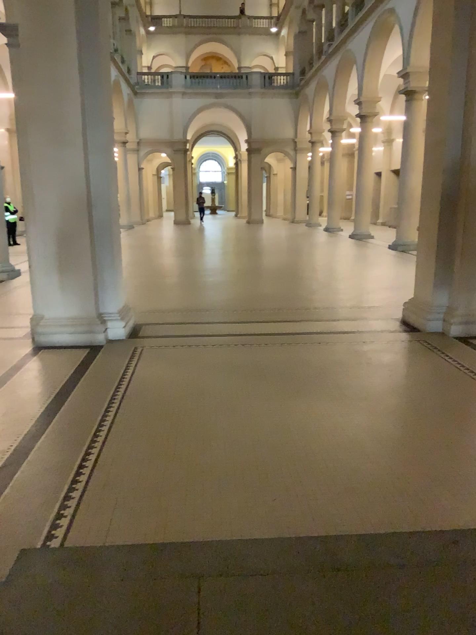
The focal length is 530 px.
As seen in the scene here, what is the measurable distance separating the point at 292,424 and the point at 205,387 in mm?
945

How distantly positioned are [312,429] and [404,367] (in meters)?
1.53

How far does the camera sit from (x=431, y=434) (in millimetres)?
3344

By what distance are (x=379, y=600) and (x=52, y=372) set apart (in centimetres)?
339

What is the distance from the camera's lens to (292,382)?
4316 mm

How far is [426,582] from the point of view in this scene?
2.10 m

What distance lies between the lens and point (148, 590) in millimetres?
2062

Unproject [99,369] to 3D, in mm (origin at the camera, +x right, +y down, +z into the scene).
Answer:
(-1211, 519, 4629)

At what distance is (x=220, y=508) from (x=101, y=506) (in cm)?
59

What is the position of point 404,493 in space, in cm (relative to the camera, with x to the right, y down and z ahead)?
(86, 94, 270)

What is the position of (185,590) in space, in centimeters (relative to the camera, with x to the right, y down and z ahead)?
(-20, 109, 206)

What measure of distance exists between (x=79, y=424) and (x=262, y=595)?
6.31 ft

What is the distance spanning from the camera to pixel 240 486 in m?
2.78

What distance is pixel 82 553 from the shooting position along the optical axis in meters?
2.27

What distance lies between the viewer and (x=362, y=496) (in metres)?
2.68

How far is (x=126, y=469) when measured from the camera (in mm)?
2961

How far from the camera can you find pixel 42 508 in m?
2.58
